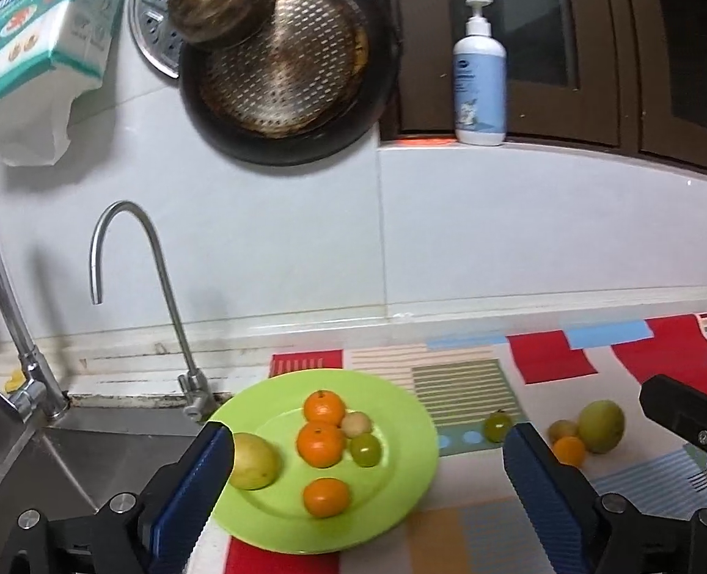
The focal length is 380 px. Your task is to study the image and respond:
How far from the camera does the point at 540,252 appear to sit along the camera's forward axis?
426 mm

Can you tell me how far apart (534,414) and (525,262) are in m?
0.191

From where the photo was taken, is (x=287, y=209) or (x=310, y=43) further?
(x=287, y=209)

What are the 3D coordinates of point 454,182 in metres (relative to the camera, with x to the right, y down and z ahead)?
(0.110, -0.117, 0.394)

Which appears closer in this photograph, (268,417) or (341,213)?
(268,417)

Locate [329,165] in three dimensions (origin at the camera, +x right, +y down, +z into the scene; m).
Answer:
(-0.026, -0.130, 0.386)

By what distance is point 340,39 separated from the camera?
0.293m

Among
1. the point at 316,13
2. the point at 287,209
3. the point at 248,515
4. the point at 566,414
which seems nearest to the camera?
the point at 248,515

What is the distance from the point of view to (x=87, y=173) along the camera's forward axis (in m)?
0.371

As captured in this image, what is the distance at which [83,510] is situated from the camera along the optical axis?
0.264 m

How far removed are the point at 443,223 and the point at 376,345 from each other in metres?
0.166

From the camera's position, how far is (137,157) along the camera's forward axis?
0.371m

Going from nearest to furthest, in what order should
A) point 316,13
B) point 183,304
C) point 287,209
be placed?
1. point 316,13
2. point 287,209
3. point 183,304

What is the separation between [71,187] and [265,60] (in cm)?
30.2

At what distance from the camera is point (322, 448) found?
0.928 feet

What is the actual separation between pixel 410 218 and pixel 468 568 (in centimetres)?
34.4

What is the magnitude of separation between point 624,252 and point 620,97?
0.781ft

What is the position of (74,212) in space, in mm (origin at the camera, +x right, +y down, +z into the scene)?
(-368, -109, 390)

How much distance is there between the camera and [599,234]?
1.363ft

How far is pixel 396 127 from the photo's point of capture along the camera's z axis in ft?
1.417

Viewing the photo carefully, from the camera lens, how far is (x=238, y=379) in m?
0.434

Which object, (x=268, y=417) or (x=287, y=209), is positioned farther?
(x=287, y=209)

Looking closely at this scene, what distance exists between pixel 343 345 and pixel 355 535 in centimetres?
25.5
